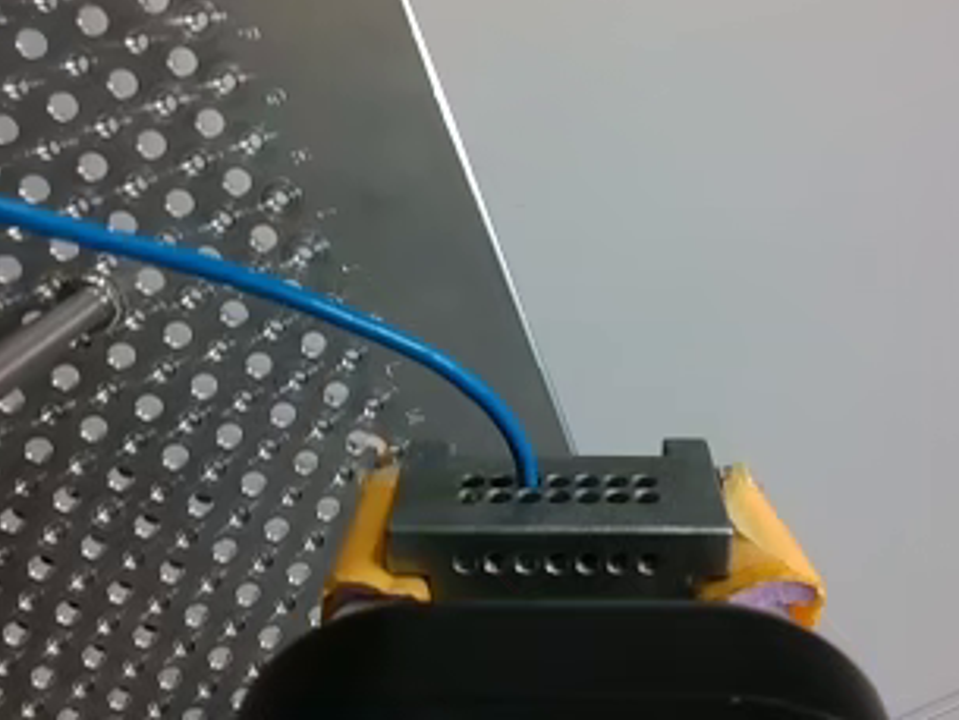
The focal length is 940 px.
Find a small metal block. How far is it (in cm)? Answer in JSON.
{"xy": [617, 532], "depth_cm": 11.0}
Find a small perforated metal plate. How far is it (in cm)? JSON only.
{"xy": [187, 102], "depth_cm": 30.7}
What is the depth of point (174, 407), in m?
0.33
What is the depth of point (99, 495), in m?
0.34
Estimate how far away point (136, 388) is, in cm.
32.9
